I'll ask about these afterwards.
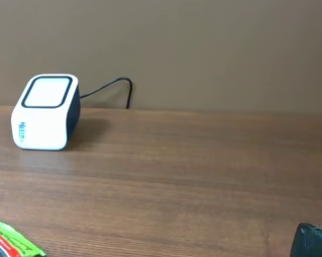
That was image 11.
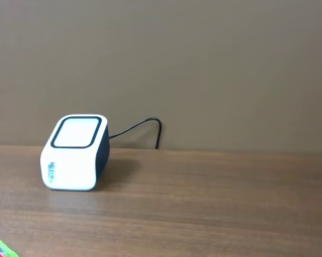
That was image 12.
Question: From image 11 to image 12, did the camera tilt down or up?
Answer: up

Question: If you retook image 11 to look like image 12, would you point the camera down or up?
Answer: up

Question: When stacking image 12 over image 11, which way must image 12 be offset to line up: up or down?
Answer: up

